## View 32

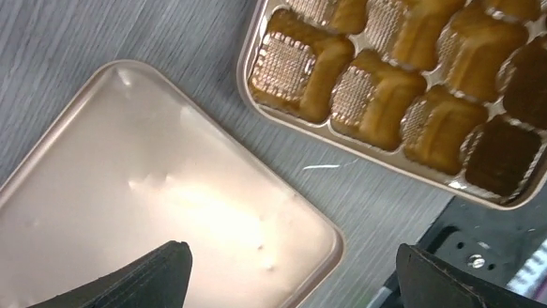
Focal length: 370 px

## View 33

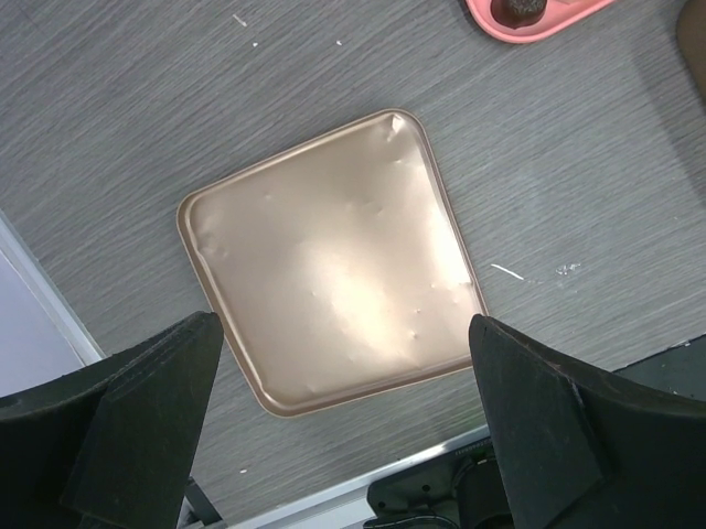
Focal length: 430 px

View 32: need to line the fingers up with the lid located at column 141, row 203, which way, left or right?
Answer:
Left.
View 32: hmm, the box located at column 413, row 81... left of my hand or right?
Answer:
Right.
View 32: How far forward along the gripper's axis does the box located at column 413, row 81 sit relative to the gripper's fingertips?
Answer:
Around 116 millimetres.
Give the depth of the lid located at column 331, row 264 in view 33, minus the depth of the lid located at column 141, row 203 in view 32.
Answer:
90 millimetres.
